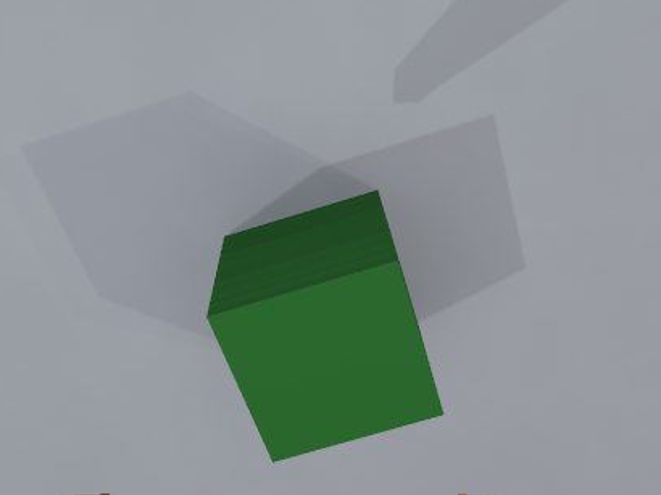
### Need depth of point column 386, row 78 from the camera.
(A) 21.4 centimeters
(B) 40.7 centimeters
A

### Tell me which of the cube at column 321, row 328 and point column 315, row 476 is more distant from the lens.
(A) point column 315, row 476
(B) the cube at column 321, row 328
A

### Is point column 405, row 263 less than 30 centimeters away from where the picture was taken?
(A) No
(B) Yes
B

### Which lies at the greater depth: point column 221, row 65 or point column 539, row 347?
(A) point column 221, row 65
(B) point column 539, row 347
B

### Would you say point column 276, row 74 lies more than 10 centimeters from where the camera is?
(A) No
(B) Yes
B

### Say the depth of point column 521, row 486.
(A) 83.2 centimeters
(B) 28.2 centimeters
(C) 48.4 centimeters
B

